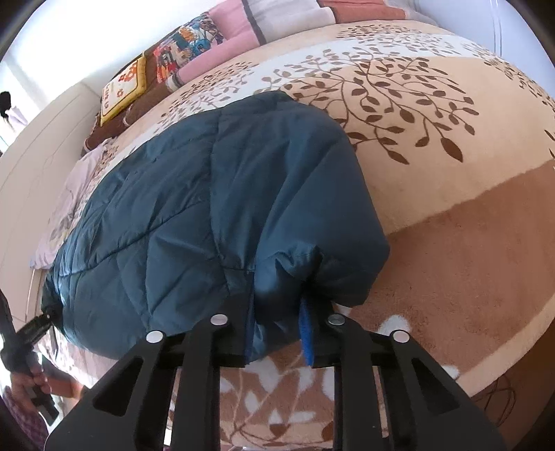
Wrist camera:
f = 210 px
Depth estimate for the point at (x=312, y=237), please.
Around 0.10 m.
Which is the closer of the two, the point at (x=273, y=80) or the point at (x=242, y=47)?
The point at (x=273, y=80).
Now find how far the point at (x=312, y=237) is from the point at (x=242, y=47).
Around 0.92 m.
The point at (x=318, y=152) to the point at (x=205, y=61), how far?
Around 0.89 m.
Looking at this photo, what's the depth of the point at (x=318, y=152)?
Around 0.13 m.
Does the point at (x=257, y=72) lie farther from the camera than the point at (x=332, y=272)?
Yes.
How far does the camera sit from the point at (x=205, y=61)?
Around 0.66 m.
